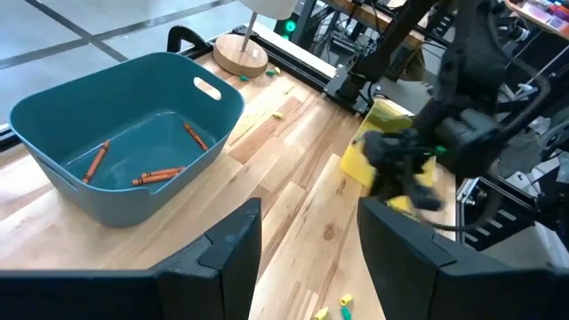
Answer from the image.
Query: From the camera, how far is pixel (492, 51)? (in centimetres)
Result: 38.2cm.
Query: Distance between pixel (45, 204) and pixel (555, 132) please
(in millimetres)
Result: 2505mm.
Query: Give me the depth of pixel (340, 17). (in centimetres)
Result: 268.6cm.
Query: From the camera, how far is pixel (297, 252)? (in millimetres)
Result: 464mm.
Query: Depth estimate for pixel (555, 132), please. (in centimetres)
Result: 181.8cm.
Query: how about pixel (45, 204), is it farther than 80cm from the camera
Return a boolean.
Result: False
